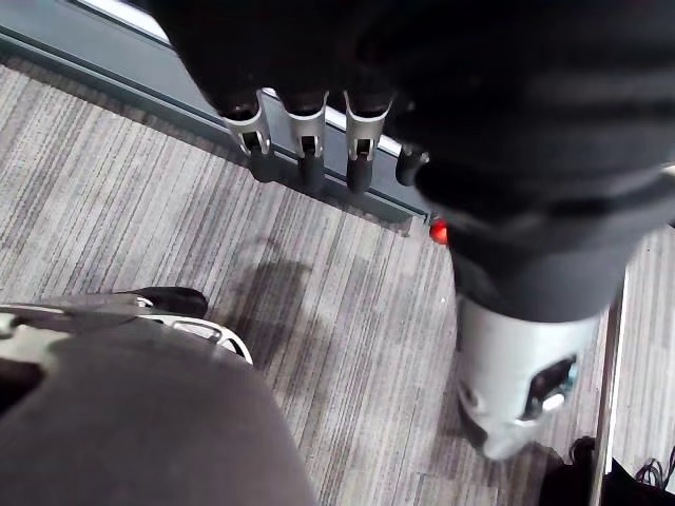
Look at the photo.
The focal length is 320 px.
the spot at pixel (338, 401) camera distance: 22.6 inches
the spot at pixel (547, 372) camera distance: 3.4 inches
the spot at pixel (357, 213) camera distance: 24.4 inches
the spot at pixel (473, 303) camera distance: 3.3 inches
